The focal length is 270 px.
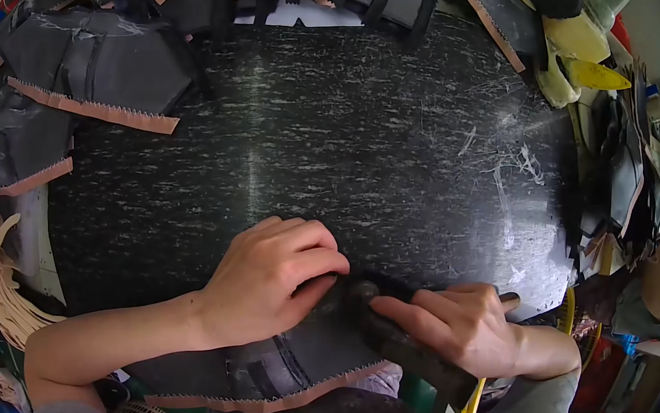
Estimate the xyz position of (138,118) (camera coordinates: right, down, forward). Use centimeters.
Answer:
(-18.5, -8.5, 20.8)

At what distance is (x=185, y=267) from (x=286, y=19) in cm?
27.2

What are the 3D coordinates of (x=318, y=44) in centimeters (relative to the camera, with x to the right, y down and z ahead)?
(-0.7, -16.2, 24.1)

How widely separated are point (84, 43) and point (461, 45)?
1.393ft

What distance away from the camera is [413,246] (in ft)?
0.840

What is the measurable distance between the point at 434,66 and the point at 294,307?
10.94 inches

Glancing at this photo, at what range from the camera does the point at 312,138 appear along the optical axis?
0.242 m

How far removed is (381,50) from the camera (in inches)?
9.85

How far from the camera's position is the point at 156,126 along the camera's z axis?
21.3cm

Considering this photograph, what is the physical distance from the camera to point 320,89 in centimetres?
24.2

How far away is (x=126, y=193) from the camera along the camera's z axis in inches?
8.55

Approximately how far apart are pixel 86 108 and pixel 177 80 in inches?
4.51

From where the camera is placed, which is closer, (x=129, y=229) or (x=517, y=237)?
(x=129, y=229)

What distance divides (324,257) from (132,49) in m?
0.268

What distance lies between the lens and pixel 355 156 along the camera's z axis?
247 mm

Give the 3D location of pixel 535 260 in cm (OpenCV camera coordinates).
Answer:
(27.7, 7.5, 28.2)

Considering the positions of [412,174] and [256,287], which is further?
[412,174]

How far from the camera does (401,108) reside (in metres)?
0.252

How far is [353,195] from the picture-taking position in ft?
0.811

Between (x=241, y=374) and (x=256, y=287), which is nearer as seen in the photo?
(x=256, y=287)

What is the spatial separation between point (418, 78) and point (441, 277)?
207mm
